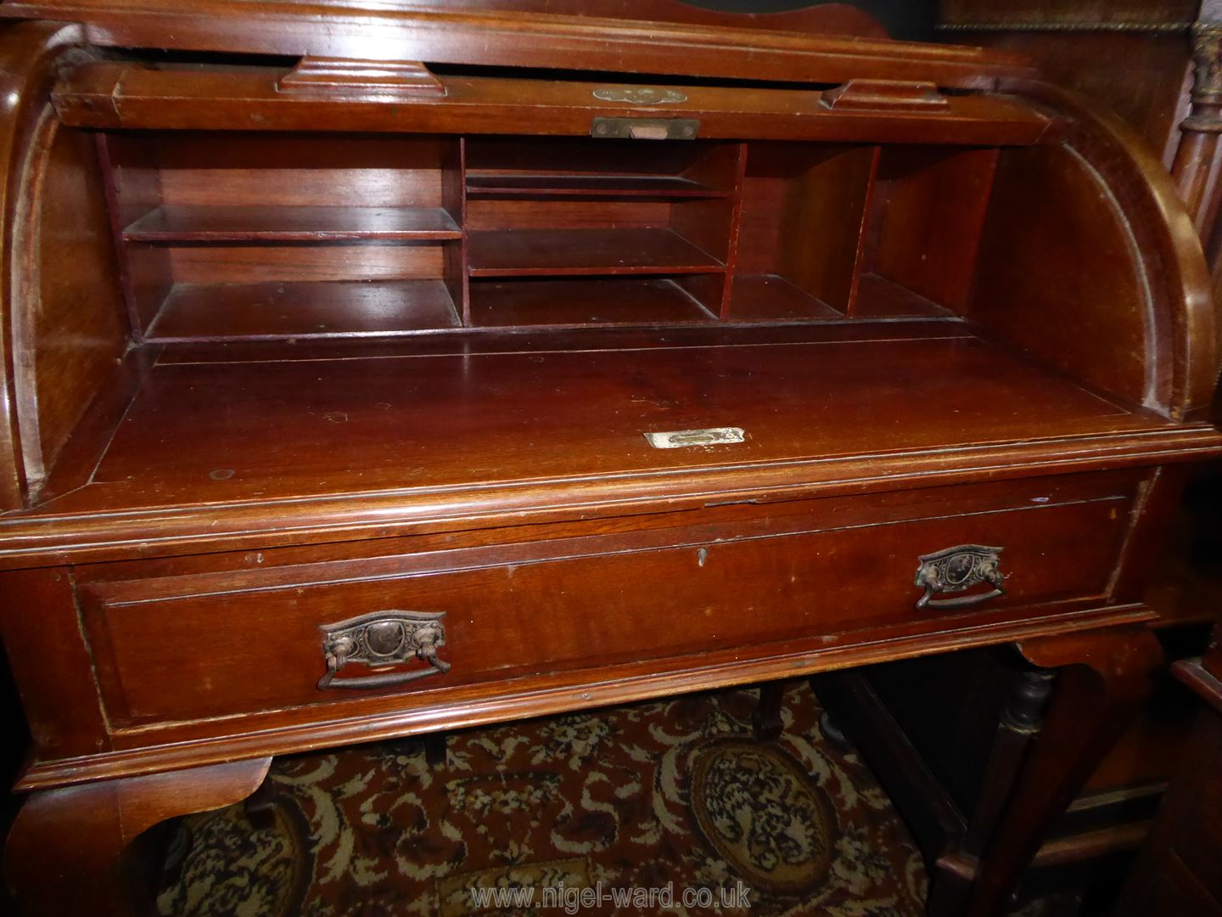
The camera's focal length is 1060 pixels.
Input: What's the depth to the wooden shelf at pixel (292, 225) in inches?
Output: 41.5 in.
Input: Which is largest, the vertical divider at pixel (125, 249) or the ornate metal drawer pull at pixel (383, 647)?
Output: The vertical divider.
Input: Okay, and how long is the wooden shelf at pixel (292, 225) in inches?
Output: 13.0 in.
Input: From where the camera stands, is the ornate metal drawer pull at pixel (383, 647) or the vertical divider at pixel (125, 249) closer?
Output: The ornate metal drawer pull.
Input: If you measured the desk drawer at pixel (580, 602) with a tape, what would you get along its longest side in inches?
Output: 33.4 in.
